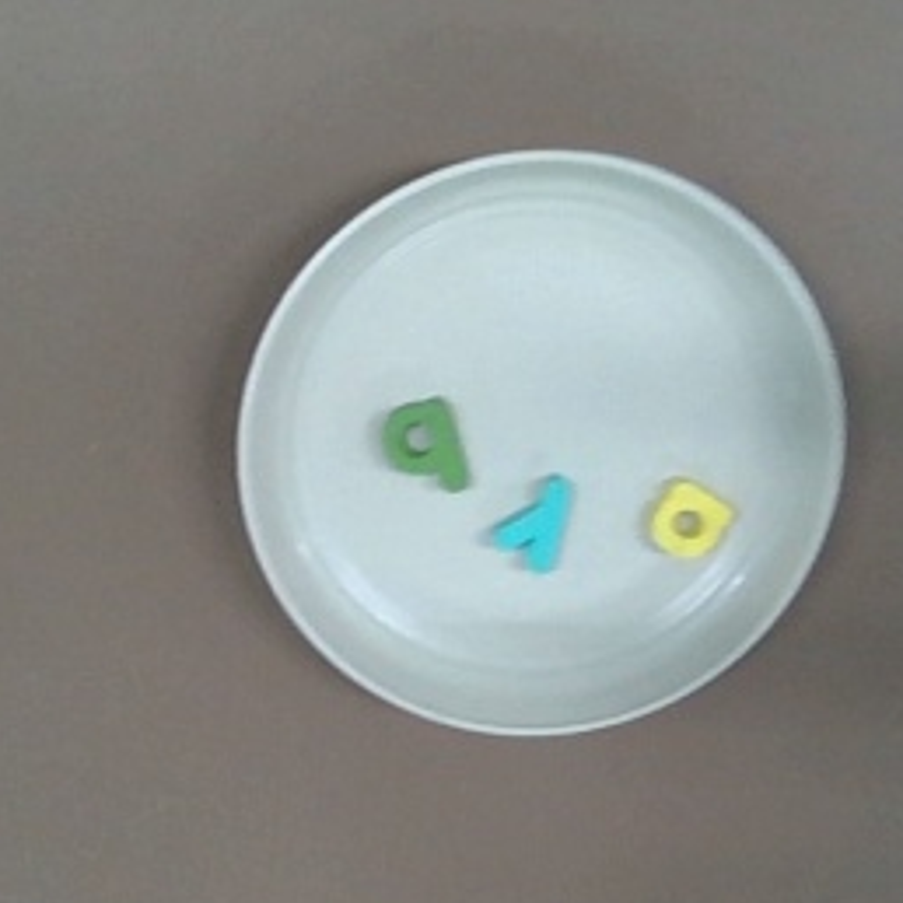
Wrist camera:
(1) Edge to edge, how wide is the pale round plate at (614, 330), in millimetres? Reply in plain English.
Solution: Side to side, the width of the pale round plate at (614, 330) is about 198 millimetres.
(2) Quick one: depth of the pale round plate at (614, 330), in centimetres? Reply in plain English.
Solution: The z-distance from the camera to the pale round plate at (614, 330) is 45.4 centimetres.
